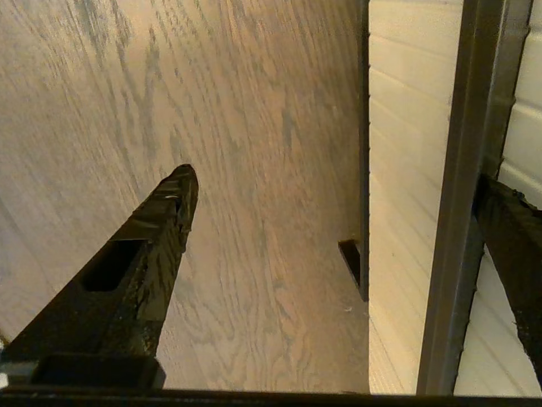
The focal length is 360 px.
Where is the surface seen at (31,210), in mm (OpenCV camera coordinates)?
(-248, 7, 398)

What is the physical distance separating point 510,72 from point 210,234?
0.376 metres

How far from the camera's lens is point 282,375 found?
1.979ft

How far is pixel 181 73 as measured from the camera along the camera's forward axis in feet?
1.153

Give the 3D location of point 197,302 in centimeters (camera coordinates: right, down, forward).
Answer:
(-9.7, 13.2, 49.5)

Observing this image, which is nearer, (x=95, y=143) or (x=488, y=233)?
(x=488, y=233)

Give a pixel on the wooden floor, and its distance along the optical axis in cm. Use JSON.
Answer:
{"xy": [108, 85], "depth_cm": 34.8}

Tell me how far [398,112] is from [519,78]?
0.359 ft

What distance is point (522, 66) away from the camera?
10.5 centimetres

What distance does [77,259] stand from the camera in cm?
43.4

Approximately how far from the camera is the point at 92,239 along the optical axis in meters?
0.424

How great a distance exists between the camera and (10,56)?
1.072 feet

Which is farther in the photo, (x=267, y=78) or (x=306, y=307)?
(x=306, y=307)

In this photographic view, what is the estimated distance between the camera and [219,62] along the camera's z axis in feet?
1.152

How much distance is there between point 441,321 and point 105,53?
0.341 m

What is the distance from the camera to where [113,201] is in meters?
0.406

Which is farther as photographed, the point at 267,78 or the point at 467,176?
the point at 267,78

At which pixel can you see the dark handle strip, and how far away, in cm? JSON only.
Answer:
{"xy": [465, 169], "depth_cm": 12.6}

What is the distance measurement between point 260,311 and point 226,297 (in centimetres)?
5.7
